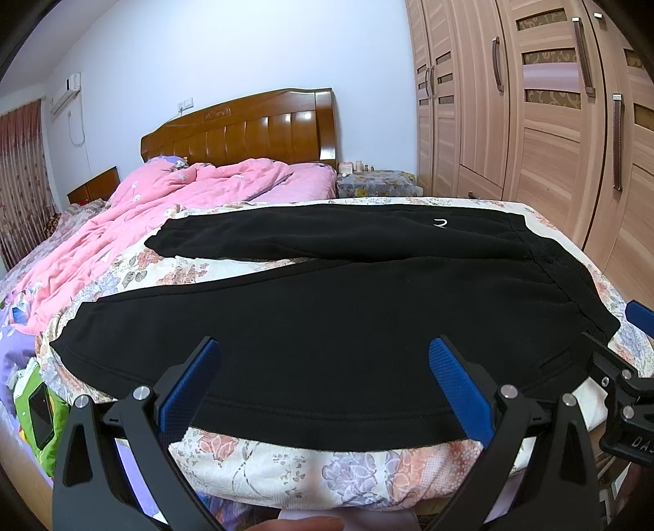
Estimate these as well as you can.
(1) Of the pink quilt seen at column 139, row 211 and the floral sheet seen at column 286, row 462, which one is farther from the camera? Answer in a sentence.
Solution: Given the floral sheet seen at column 286, row 462 and the pink quilt seen at column 139, row 211, the farther one from the lens is the pink quilt.
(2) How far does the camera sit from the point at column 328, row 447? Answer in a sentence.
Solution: The z-distance from the camera to the point at column 328, row 447 is 168 mm.
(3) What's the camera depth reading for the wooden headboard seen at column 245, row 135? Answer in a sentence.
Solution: The distance from the camera to the wooden headboard seen at column 245, row 135 comes out to 1639 mm.
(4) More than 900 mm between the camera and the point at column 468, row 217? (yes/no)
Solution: No
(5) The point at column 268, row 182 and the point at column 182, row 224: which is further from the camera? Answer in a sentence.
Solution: In terms of distance to the camera, between the point at column 268, row 182 and the point at column 182, row 224 the larger belongs to the point at column 268, row 182.
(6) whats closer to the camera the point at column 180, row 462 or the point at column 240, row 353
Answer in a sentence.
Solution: Between the point at column 180, row 462 and the point at column 240, row 353, the one more in the foreground is the point at column 180, row 462.
